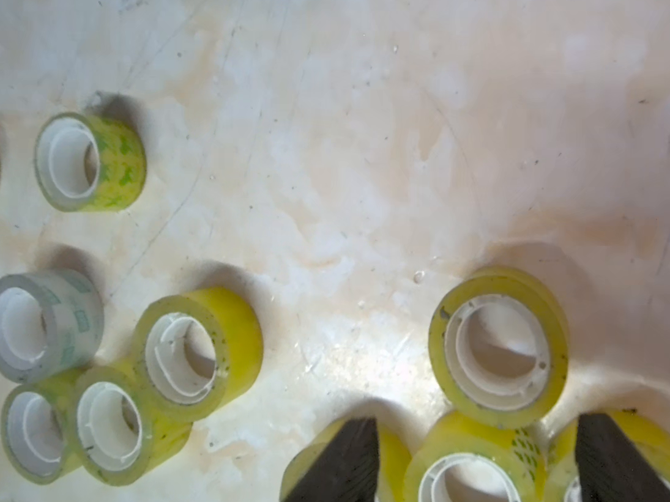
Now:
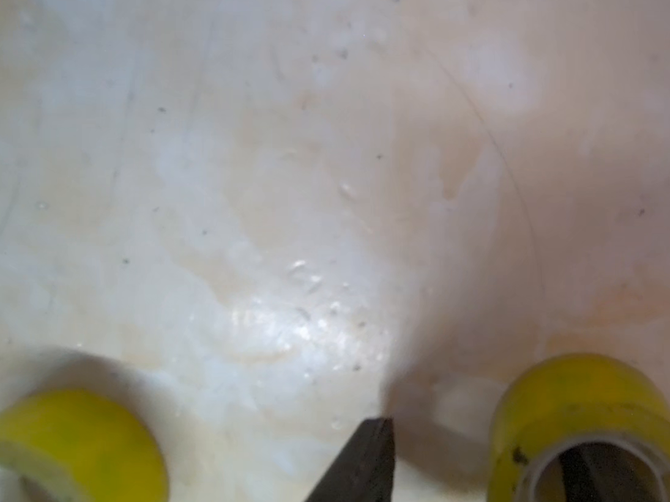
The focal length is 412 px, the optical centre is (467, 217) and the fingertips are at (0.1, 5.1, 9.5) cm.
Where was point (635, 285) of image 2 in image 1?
[536, 208]
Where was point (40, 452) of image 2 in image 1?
[203, 302]
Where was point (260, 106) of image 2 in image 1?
[325, 115]
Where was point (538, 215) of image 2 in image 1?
[475, 167]
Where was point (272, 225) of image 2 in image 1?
[328, 181]
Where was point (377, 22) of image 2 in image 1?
[385, 65]
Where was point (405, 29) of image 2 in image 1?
[400, 67]
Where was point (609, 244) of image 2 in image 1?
[519, 183]
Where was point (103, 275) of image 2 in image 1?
[238, 216]
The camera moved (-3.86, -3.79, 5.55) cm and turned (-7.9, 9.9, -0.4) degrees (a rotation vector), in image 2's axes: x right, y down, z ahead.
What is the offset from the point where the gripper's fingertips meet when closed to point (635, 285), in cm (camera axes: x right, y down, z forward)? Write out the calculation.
Same point in image 1: (536, 208)
Lens distortion: small
With the camera's turn undone = (536, 208) rotated by (7.9, -9.9, 0.4) degrees = (465, 151)
Disparity in x = 465 - 635 = -170 px
Pixels from centre = 465 - 467 = -2 px
Depth = (focal length * move right - pixels from centre * move ahead) / disparity = (412 * (-3.86) - (-2) * 5.55) / (-170) = (-1590.32 - (-11.1)) / (-170) = -1579.22 / (-170) = 9.3 cm
Right of the camera = (x - centre x) * depth / focal length = (635 - 467) * 9.3 / 412 = 3.8 cm
Down from the camera = (y - centre y) * depth / focal length = (285 - 217) * 9.3 / 412 = 1.5 cm
From the fingertips = (right, down, depth) - fingertips = (3.8, 1.5, 9.3) - (0.1, 5.1, 9.5) = (3.7, -3.6, -0.2) cm
Is that point where the fingertips would close? no
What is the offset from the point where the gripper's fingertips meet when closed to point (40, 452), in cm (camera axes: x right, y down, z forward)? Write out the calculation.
Same point in image 1: (203, 302)
Lens distortion: small
With the camera's turn undone = (203, 302) rotated by (7.9, -9.9, 0.4) degrees = (95, 249)
Disparity in y = 249 - 452 = -203 px
Pixels from centre = 249 - 217 = 32 px
Depth = (focal length * move down - pixels from centre * move ahead) / disparity = (412 * (-3.79) - 32 * 5.55) / (-203) = (-1561.48 - 177.6) / (-203) = -1739.08 / (-203) = 8.6 cm
Right of the camera ≈ -8.9 cm
Down from the camera ≈ 4.6 cm
From the fingertips = (right, down, depth) - fingertips = (-8.9, 4.6, 8.6) - (0.1, 5.1, 9.5) = (-9.0, -0.5, -0.9) cm
Is that point where the fingertips would close? no
